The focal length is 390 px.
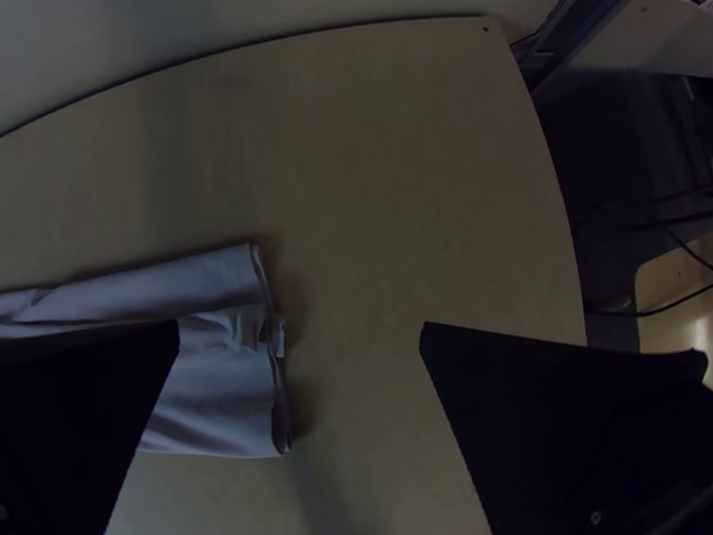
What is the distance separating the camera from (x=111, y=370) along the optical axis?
0.218 feet

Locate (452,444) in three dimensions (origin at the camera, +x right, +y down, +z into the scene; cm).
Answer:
(10.0, 17.6, 34.9)

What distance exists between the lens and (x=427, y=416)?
0.347 meters

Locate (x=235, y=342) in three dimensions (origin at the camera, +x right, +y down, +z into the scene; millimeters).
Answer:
(-100, 65, 311)

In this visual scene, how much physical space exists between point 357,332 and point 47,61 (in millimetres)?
428

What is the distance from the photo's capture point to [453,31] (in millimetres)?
359

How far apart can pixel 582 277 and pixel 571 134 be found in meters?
0.272

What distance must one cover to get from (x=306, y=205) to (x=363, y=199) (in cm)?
5.2

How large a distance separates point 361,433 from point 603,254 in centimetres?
49.4

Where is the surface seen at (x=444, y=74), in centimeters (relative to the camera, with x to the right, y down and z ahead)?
(9.7, -19.5, 35.6)

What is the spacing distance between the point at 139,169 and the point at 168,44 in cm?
14.0

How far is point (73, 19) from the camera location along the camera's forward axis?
8.91 inches

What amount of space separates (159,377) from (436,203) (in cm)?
30.5

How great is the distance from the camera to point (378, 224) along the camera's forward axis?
1.142 ft

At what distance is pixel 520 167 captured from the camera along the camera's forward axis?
0.359 metres

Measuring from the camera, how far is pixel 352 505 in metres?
0.340

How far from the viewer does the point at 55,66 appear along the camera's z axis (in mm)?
277

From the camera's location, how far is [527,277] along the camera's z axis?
357 mm
